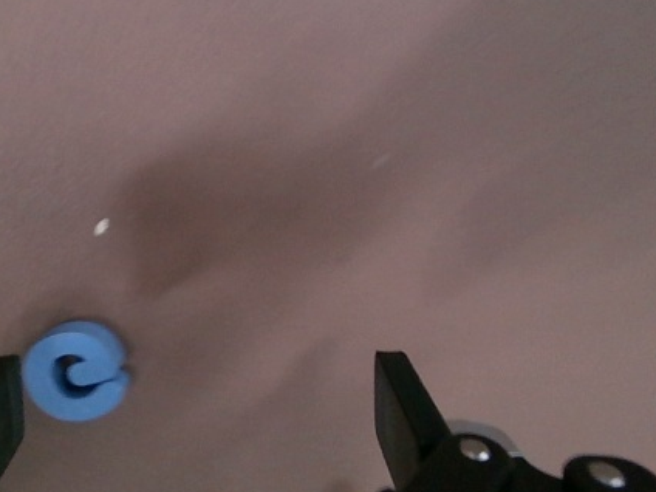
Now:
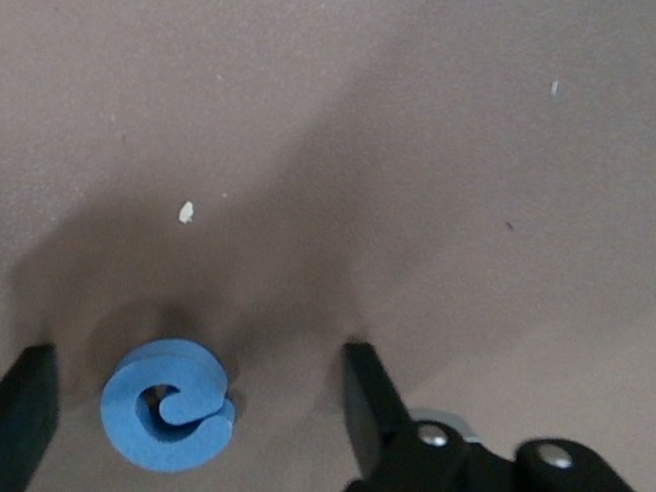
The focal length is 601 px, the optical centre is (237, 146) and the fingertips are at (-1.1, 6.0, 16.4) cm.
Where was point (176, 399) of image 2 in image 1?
[82, 366]
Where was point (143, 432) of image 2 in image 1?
[54, 389]
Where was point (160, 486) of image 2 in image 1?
[67, 431]
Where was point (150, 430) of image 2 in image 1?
[60, 389]
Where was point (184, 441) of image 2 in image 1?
[86, 399]
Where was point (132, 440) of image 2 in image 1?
[45, 394]
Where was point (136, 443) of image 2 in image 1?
[49, 397]
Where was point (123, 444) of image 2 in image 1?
[38, 397]
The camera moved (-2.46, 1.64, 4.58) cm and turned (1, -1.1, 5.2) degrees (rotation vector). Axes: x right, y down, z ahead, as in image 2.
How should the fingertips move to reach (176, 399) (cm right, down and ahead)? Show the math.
Match in image 1: (82, 366)
Lens distortion: small
Without the rotation = (82, 366) rotated by (-1, 1.1, -5.2) degrees = (114, 390)
Disparity in x = 114 - 176 = -62 px
Pixels from centre = 114 - 237 = -123 px
Depth = (focal length · move right - pixels from centre · move ahead) / disparity = (601 · (-2.46) - (-123) · 4.58) / (-62) = (-1478.46 - (-563.34)) / (-62) = -915.12 / (-62) = 14.8 cm
Right of the camera = (x - centre x) · depth / focal length = (176 - 237) · 14.8 / 601 = -1.5 cm
Down from the camera = (y - centre y) · depth / focal length = (399 - 146) · 14.8 / 601 = 6.2 cm
From the fingertips = (right, down, depth) - fingertips = (-1.5, 6.2, 14.8) - (-1.1, 6.0, 16.4) = (-0.4, 0.2, -1.6) cm
Would closing now pinch that exact spot? yes
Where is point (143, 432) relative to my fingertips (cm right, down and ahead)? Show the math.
Match in image 1: (54, 389)
Lens distortion: small
Without the rotation = (54, 389) rotated by (-1, 1.1, -5.2) degrees = (88, 415)
Disparity in x = 88 - 143 = -55 px
Pixels from centre = 88 - 237 = -149 px
Depth = (focal length · move right - pixels from centre · move ahead) / disparity = (601 · (-2.46) - (-149) · 4.58) / (-55) = (-1478.46 - (-682.42)) / (-55) = -796.04 / (-55) = 14.5 cm
Right of the camera = (x - centre x) · depth / focal length = (143 - 237) · 14.5 / 601 = -2.3 cm
Down from the camera = (y - centre y) · depth / focal length = (432 - 146) · 14.5 / 601 = 6.9 cm
From the fingertips = (right, down, depth) - fingertips = (-2.3, 6.9, 14.5) - (-1.1, 6.0, 16.4) = (-1.2, 0.9, -1.9) cm
Would closing now pinch that exact spot? yes
